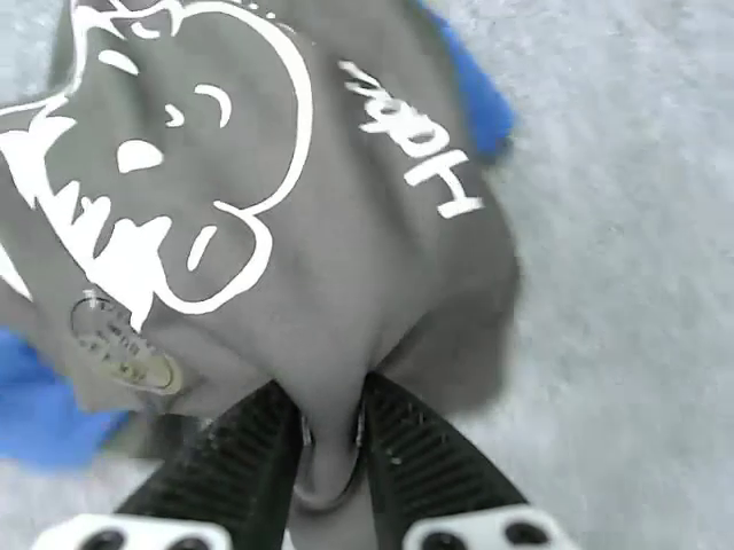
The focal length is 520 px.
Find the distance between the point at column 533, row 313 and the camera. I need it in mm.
The point at column 533, row 313 sits about 228 millimeters away.
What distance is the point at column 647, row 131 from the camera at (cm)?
Looks like 22.2 centimeters.
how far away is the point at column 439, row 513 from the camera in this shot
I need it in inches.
Its depth is about 3.6 inches.
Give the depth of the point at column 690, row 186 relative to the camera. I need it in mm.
Roughly 225 millimeters.
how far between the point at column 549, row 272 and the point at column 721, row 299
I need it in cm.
Roughly 7.9 centimeters in a straight line.
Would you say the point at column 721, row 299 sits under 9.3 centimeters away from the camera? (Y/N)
N
